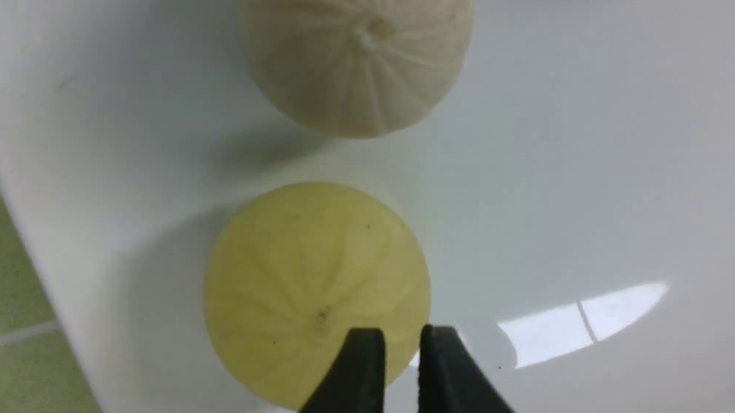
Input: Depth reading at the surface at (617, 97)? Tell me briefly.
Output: Looks like 18.1 centimeters.
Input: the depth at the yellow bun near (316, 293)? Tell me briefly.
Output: 14.5 centimeters.
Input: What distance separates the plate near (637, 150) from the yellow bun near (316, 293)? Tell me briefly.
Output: Roughly 10.3 centimeters.
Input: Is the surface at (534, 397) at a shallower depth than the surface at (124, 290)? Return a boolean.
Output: False
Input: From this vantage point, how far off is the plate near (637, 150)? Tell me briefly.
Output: About 18.7 centimeters.
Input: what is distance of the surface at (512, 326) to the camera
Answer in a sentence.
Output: I'd estimate 19.5 centimeters.
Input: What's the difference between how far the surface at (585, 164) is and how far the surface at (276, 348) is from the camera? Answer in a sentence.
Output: That's about 3.8 centimeters.
